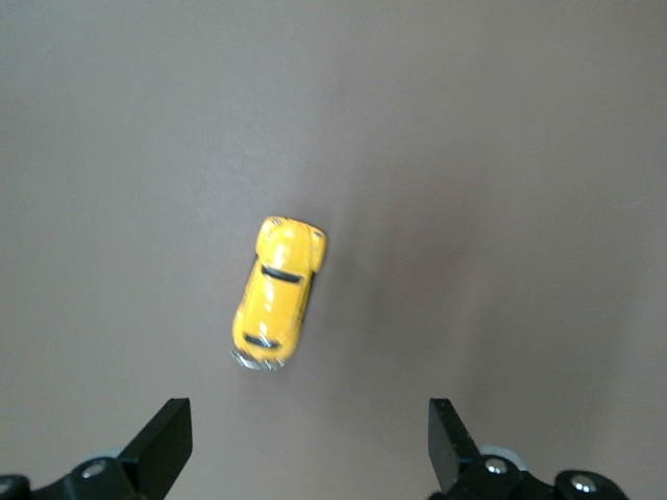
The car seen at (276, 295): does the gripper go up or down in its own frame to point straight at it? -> Up.
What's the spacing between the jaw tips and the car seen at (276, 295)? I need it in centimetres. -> 12.2 centimetres.
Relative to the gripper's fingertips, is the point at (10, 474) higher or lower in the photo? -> Lower.
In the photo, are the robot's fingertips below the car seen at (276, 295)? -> Yes.
